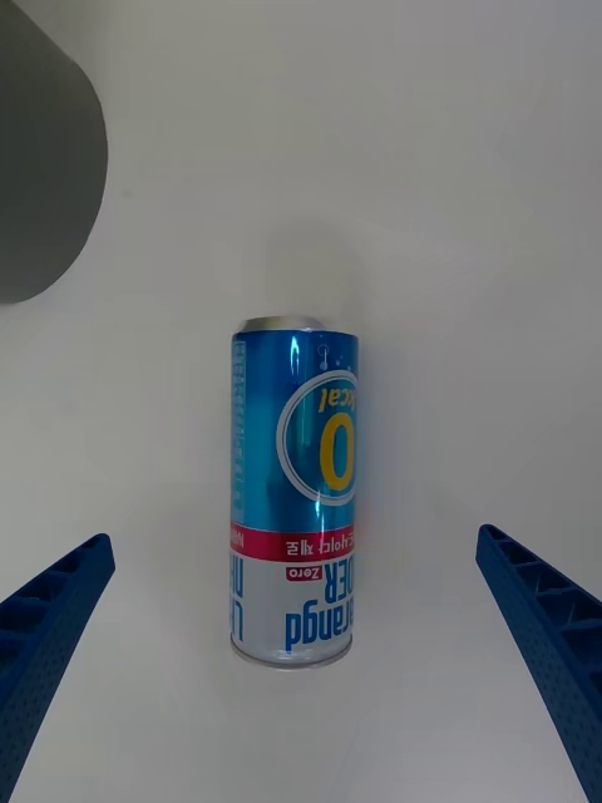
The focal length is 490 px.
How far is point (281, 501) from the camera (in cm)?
18.4
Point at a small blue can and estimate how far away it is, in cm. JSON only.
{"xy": [295, 488], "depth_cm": 18.3}
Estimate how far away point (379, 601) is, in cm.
21.9
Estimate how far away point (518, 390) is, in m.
0.197
